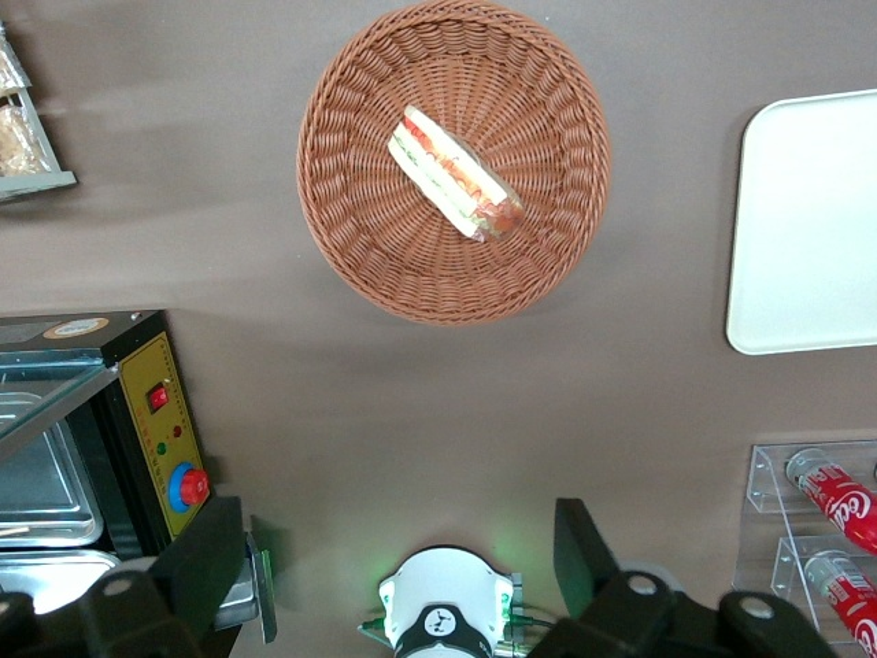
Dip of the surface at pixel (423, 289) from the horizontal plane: 51°
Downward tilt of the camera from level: 69°
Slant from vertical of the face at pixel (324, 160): 32°
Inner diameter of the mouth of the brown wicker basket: 274 mm
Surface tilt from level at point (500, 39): 68°
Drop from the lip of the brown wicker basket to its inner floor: 46 mm
